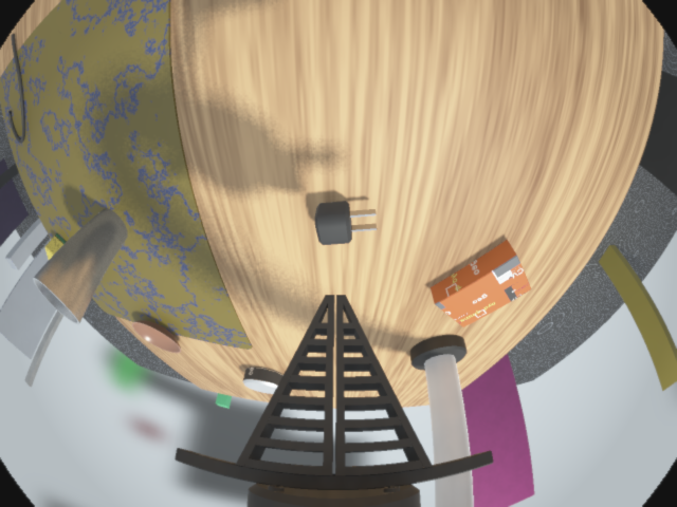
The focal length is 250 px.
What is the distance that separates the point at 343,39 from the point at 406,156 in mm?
87

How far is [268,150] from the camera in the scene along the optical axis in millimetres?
153

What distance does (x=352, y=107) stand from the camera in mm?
133

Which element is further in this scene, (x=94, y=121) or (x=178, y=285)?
(x=178, y=285)

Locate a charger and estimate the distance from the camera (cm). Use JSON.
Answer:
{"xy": [339, 222], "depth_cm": 16.1}

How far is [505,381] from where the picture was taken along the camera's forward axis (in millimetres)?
1101

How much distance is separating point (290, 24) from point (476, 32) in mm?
111

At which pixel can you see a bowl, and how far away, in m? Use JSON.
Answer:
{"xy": [157, 336], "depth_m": 0.377}

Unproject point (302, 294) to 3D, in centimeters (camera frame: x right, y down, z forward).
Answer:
(-3.9, 4.4, 25.9)

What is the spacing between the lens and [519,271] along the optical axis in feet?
0.632

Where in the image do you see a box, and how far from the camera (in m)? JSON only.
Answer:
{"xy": [482, 285], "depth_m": 0.206}

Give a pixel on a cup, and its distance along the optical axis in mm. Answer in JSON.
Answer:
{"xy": [81, 264], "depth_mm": 135}

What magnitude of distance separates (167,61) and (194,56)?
0.069 feet

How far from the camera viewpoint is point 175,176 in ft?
0.532

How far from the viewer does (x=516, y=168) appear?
0.486 feet

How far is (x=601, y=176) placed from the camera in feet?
0.437

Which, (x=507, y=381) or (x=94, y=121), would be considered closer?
(x=94, y=121)

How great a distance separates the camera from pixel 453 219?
18.6cm

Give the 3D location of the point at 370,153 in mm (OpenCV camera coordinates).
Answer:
(21, -67, 154)

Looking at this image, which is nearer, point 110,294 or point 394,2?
point 394,2

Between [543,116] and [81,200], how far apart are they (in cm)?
45.6

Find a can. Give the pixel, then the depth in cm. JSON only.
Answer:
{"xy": [261, 379], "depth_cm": 40.5}
